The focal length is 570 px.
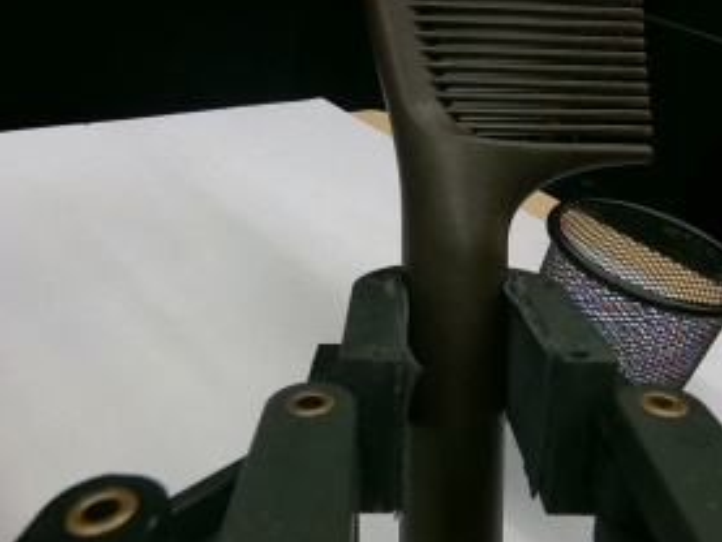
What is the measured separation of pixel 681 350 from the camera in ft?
0.70

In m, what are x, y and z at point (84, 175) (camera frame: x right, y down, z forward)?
(-0.188, -0.065, 0.402)

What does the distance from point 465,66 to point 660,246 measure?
22.0cm

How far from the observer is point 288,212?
0.41m

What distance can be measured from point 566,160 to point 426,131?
2.1cm

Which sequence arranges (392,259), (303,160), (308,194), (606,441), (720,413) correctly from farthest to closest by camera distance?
1. (303,160)
2. (308,194)
3. (392,259)
4. (720,413)
5. (606,441)

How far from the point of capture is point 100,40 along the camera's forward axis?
40.53 inches

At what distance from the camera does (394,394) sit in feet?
0.23

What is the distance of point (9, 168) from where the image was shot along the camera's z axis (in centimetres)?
39.4

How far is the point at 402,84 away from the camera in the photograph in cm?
7.9

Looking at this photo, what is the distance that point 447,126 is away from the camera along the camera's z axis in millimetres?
78

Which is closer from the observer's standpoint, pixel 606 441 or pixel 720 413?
pixel 606 441

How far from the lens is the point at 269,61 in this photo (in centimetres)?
135.4

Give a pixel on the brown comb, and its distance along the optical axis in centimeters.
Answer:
(465, 214), 7.7 centimeters

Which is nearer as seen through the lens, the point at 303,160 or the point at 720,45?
the point at 303,160

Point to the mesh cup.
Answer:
[647,293]

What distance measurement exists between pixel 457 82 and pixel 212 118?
474mm

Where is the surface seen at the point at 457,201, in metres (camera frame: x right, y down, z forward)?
(0.013, -0.009, 0.078)

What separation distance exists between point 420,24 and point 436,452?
6.1cm
